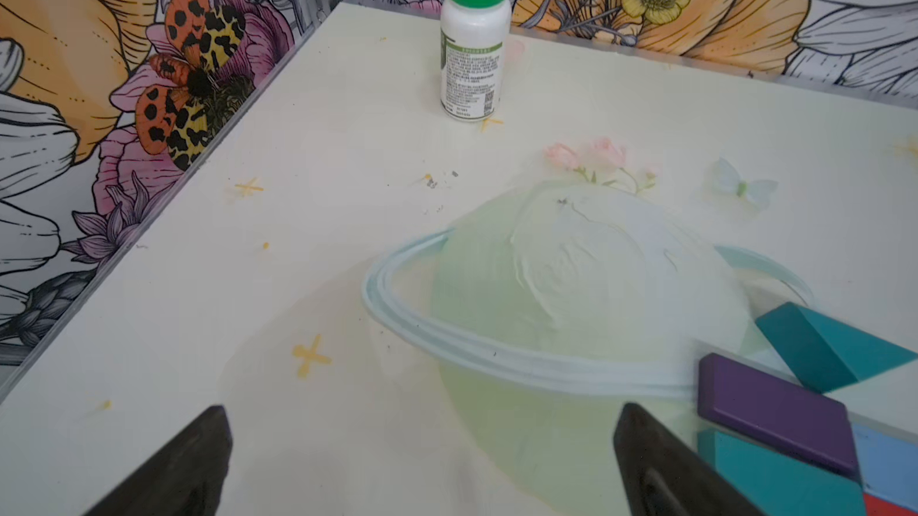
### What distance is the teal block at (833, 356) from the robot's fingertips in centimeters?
23 cm

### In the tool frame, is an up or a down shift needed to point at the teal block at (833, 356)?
down

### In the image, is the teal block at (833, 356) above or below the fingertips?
above

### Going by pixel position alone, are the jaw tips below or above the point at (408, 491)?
above

